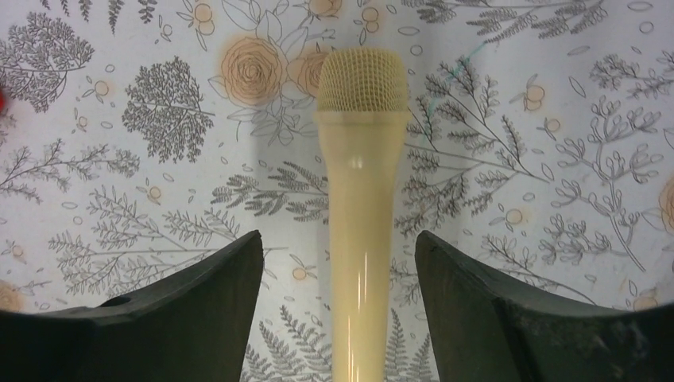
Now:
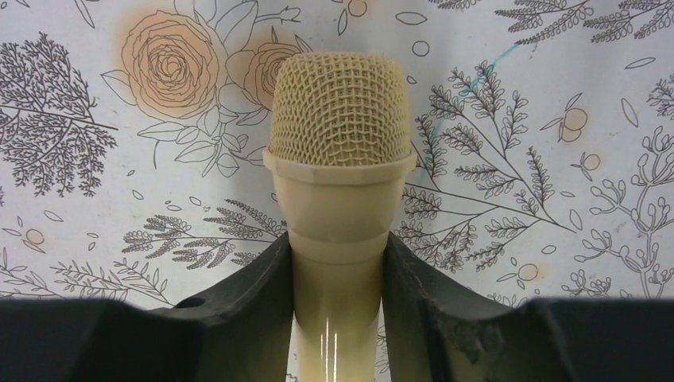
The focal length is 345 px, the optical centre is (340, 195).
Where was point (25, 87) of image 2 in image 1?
[162, 90]
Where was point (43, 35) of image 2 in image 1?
[176, 57]
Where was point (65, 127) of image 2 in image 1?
[182, 115]
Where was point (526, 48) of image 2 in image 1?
[491, 45]
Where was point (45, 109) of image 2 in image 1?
[172, 104]
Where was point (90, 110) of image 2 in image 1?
[199, 103]
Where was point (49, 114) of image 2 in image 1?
[174, 107]
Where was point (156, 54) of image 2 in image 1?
[242, 64]
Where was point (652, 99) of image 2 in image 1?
[593, 76]
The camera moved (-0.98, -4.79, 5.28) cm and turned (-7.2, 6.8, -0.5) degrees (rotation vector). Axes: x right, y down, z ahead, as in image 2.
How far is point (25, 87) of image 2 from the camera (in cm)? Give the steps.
In image 1: (162, 90)
Lens distortion: small
Corrected for the turn = (162, 90) rotated by (7.2, -6.8, 0.5) degrees = (97, 28)
Parallax in x = 97 − 25 = 72 px
Pixels from centre = 97 − 340 = -243 px
Depth = (focal length × move right − pixels from centre × move ahead) ÷ parallax = (345 × (-0.98) − (-243) × 5.28) ÷ 72 = (-338.1 − (-1283.04)) ÷ 72 = 944.94 ÷ 72 = 13.1 cm
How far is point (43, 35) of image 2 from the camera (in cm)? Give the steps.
In image 1: (176, 57)
Lens distortion: small
Corrected for the turn = (176, 57) rotated by (7.2, -6.8, 0.5) degrees = (111, -10)
Parallax in x = 111 − 43 = 68 px
Pixels from centre = 111 − 340 = -229 px
Depth = (focal length × move right − pixels from centre × move ahead) ÷ parallax = (345 × (-0.98) − (-229) × 5.28) ÷ 68 = (-338.1 − (-1209.12)) ÷ 68 = 871.02 ÷ 68 = 12.8 cm
